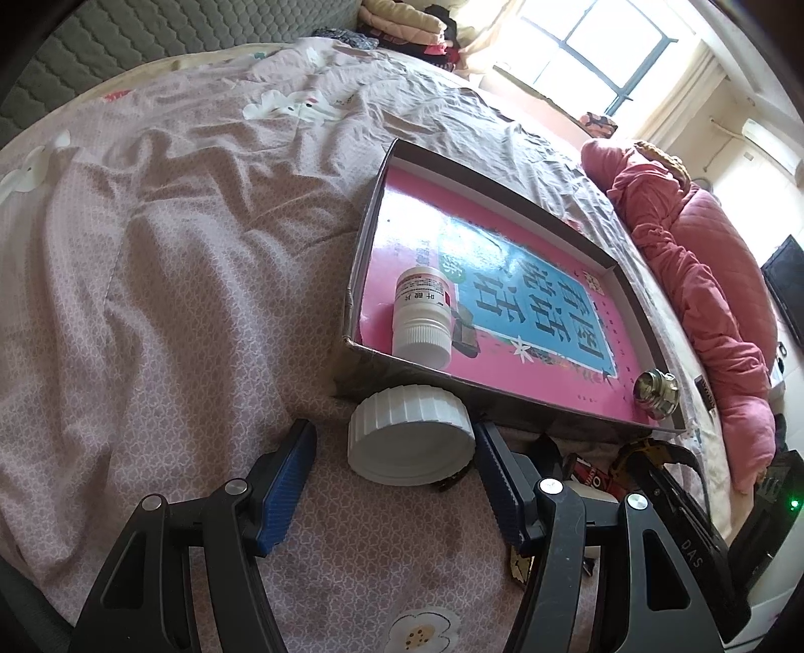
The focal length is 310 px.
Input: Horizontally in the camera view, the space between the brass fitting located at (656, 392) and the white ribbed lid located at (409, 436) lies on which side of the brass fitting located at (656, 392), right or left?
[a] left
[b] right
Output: [a] left
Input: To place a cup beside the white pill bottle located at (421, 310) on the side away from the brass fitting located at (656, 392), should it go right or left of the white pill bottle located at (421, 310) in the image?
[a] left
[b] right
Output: [a] left
